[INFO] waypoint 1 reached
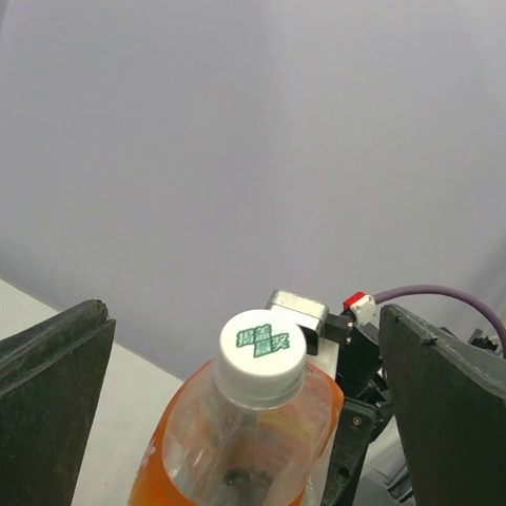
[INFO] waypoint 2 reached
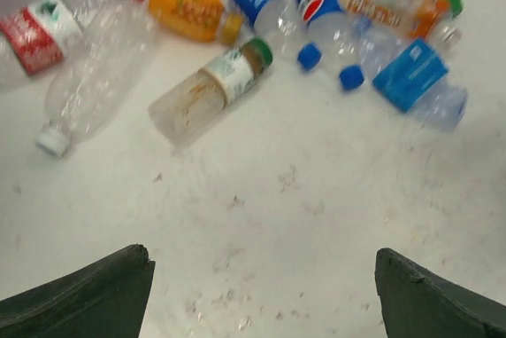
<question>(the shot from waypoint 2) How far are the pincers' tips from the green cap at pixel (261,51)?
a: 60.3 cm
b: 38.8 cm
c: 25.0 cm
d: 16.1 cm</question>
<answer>b</answer>
